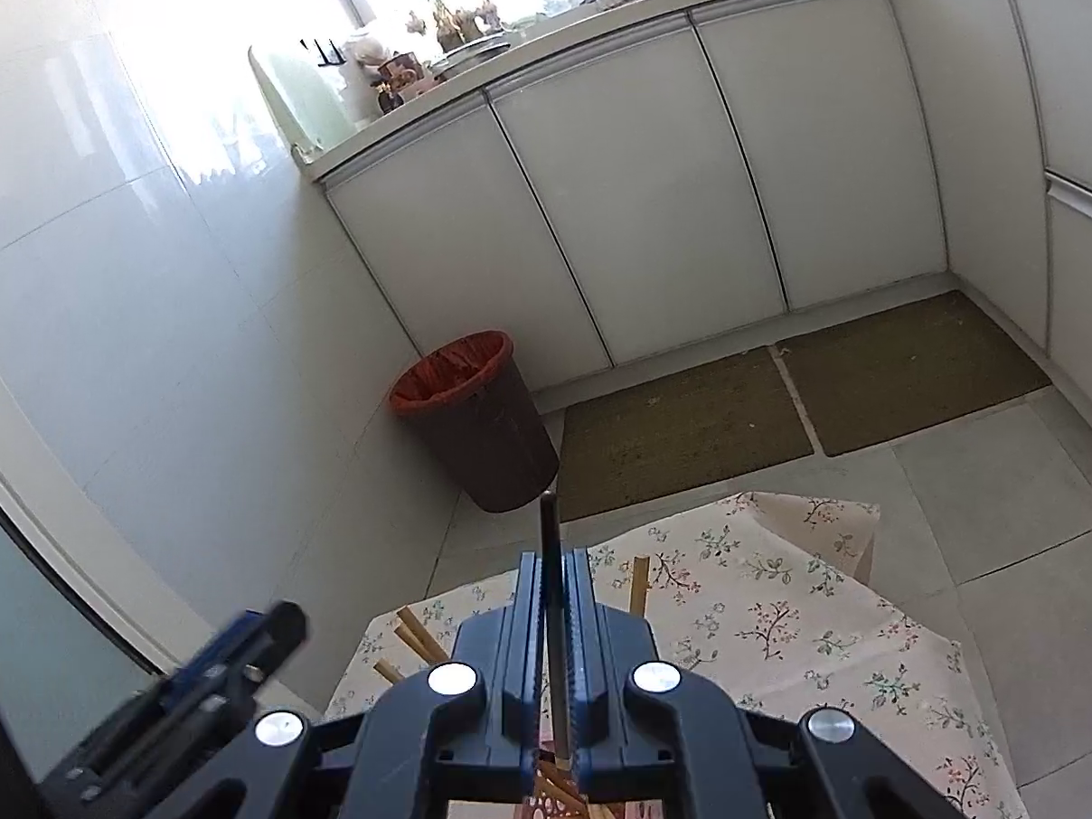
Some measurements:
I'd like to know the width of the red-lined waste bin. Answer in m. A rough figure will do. around 0.21 m
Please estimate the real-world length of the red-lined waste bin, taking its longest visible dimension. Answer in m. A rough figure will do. around 0.37 m
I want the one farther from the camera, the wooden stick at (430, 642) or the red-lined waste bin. the red-lined waste bin
